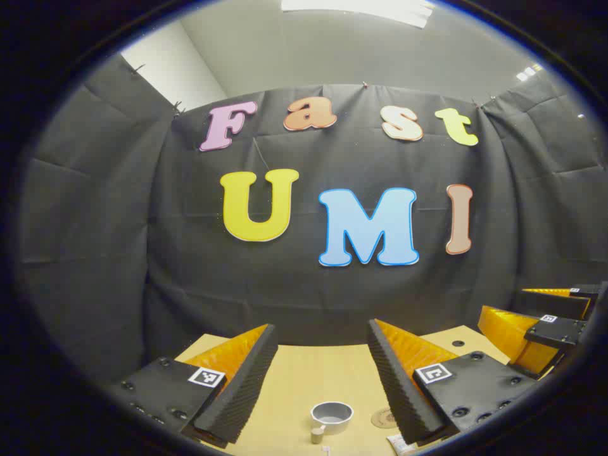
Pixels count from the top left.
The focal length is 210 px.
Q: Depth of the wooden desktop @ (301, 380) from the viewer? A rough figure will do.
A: 43 centimetres
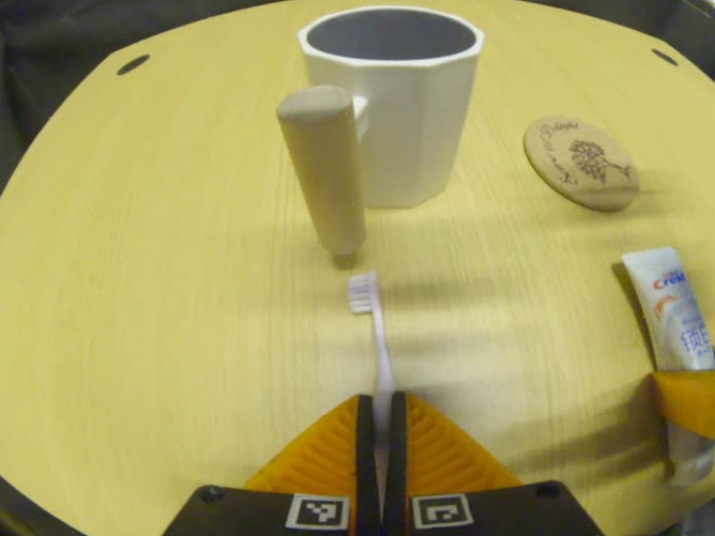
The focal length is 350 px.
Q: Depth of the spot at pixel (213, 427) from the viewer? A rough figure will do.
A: 15 centimetres
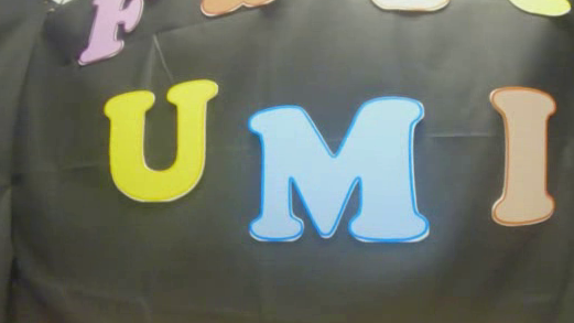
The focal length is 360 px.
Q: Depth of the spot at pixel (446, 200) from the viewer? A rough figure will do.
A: 61 centimetres
